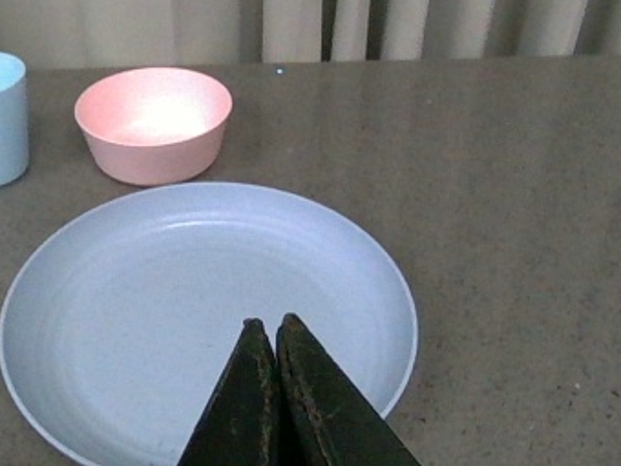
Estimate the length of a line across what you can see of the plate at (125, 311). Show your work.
Actual size ≈ 21.9 cm
Edges: (9, 387), (392, 261)
Size in the image = √((392 − 9)² + (387 − 261)²) = 403 px
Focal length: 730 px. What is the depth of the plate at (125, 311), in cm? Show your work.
Distance = focal length × actual size / size in the image = 730 × 21.9 / 403 = 39.7 cm
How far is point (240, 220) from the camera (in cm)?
47.8
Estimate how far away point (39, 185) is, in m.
0.545
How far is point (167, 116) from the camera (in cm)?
60.4
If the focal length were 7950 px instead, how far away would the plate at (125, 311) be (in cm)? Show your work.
Distance = focal length × actual size / size in the image = 7950 × 21.9 / 403 = 432.0 cm
